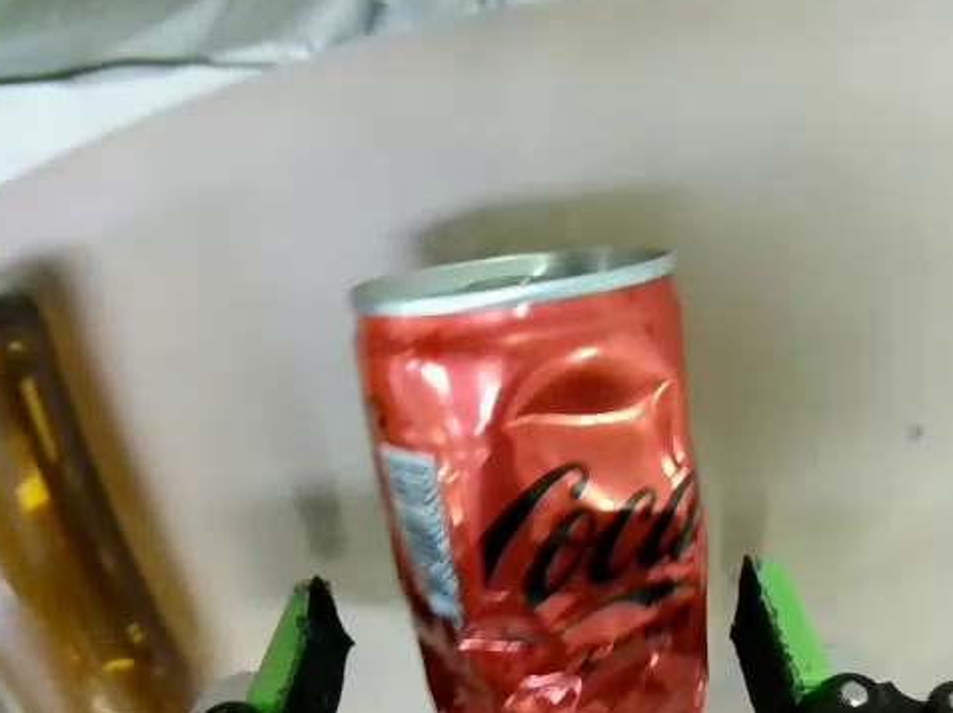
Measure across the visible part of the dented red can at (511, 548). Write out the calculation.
True size ≈ 4.8 cm
Edges: (397, 562), (705, 527)
Size in the image = √((705 − 397)² + (562 − 527)²) = 310 px
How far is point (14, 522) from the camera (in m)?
0.129
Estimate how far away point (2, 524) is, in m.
0.127
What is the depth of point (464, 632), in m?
0.104
